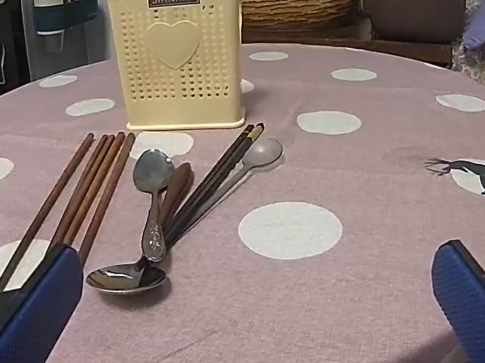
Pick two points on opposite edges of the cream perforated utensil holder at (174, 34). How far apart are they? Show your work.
Actual size: about 13.1 cm
Edges: (117, 59), (239, 53)
Size in pixels = sqrt((239 - 117)^2 + (59 - 53)^2) = 122 px
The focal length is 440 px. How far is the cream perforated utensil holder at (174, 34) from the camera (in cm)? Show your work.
Distance from the camera = focal length * actual size / size in pixels = 440 * 13.1 / 122 = 47.2 cm
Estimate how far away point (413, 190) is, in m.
0.330
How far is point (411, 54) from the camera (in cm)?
85.9
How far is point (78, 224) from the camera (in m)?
0.298
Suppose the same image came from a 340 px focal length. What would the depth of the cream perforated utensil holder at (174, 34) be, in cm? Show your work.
Distance from the camera = focal length * actual size / size in pixels = 340 * 13.1 / 122 = 36.5 cm
